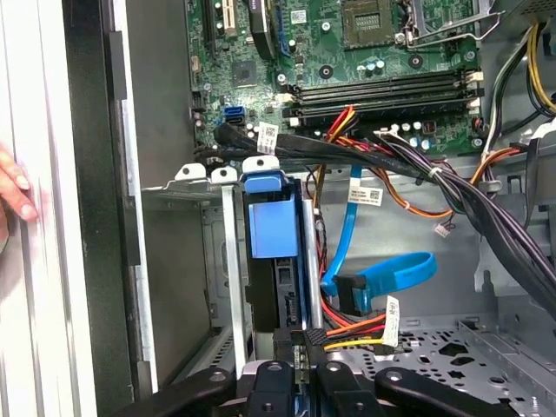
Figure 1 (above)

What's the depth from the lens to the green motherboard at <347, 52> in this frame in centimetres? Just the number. 29.4
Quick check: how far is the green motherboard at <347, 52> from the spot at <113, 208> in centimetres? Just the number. 23.7
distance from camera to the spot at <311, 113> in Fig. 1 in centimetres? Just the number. 28.9
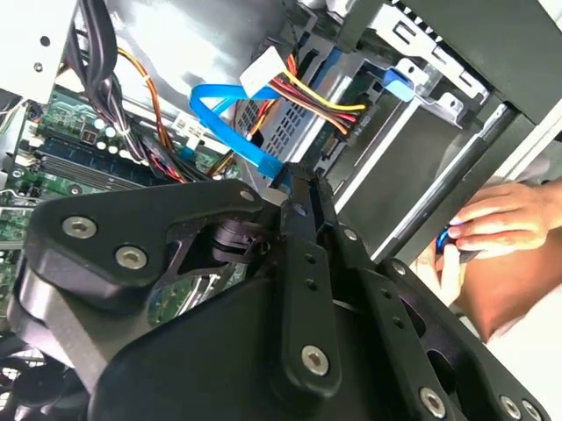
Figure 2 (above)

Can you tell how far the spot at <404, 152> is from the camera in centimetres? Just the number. 25.3
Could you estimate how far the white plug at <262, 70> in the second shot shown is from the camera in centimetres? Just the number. 17.2
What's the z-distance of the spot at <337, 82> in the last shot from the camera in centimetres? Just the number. 18.1
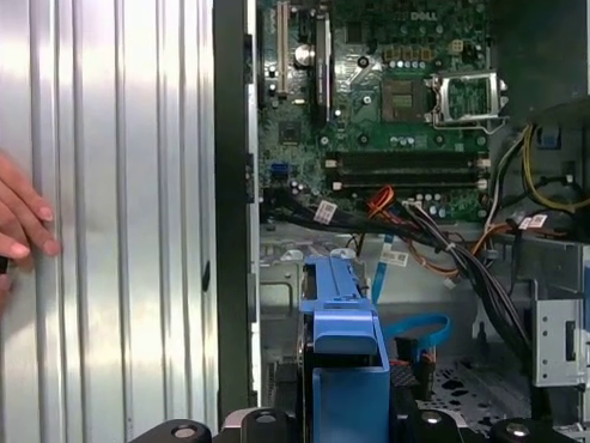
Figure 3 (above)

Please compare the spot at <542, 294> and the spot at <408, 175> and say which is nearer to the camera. spot at <542, 294>
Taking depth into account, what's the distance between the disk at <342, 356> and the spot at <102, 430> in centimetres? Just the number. 43.2
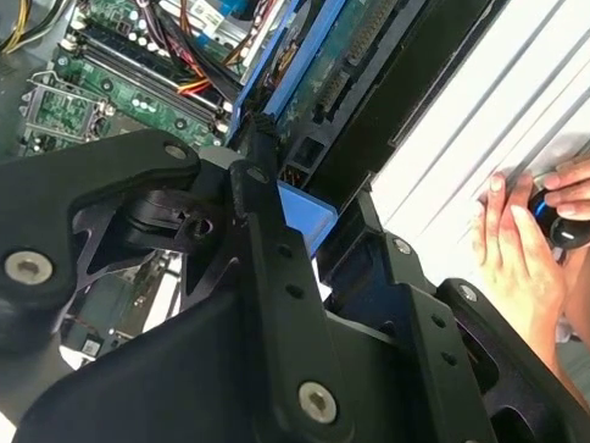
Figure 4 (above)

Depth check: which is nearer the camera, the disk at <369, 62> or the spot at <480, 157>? disk at <369, 62>
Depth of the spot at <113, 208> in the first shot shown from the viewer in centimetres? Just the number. 15.2
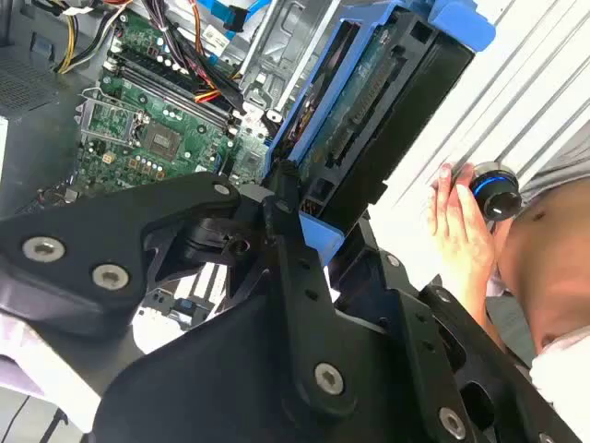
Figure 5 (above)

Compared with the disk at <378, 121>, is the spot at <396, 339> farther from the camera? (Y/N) N
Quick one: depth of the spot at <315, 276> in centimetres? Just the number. 8.8
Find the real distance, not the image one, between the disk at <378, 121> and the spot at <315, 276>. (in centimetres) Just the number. 5.2
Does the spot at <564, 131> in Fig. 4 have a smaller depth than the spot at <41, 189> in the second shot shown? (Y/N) N
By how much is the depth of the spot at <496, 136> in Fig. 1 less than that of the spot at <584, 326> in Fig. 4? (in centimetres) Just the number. 44.4
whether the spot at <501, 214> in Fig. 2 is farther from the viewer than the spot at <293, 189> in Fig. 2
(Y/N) Y
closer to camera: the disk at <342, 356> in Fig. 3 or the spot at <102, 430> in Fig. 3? disk at <342, 356> in Fig. 3
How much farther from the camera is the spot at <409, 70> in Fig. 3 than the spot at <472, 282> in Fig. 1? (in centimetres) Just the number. 15.4
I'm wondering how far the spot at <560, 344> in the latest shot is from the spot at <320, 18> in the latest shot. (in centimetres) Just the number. 59.2
